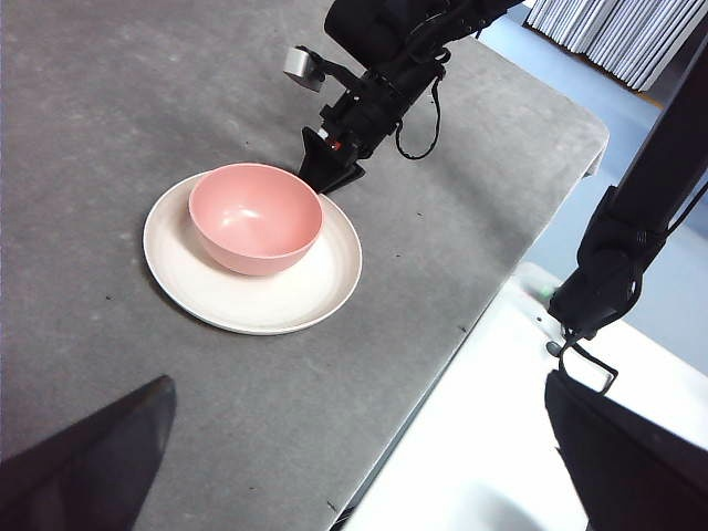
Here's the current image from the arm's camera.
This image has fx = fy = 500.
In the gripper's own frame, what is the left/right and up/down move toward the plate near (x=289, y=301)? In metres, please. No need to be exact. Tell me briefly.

Move 0.07 m left and 0.12 m down.

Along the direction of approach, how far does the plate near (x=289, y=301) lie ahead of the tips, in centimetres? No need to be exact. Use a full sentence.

The approach-axis offset between the TCP and the plate near (x=289, y=301) is 32 cm.

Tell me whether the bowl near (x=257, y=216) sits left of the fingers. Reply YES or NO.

YES

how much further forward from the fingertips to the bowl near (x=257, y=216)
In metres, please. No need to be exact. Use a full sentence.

The bowl near (x=257, y=216) lies ahead of the gripper tips, along the gripper axis, by 0.39 m.

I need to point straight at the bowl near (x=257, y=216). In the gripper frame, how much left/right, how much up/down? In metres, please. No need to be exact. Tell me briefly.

Move the gripper 0.11 m left and 0.06 m down.

